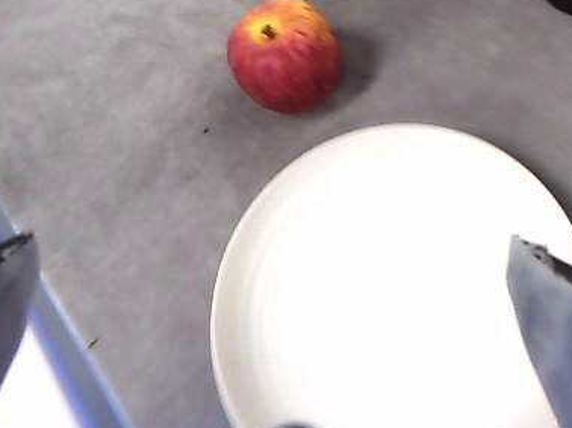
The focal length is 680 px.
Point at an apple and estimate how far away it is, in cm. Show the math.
Position in the image: (286, 53)
Opposite edges: (245, 14), (328, 98)
Size in pixels = sqrt((328 - 245)^2 + (98 - 14)^2) = 118 px
Real size: about 7.8 cm
Distance from the camera = focal length * real size / size in pixels = 680 * 7.8 / 118 = 44.9 cm
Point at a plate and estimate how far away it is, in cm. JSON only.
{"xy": [398, 303], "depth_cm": 37.5}
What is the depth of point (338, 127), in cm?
45.3
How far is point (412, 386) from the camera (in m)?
0.348
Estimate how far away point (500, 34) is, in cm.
44.1
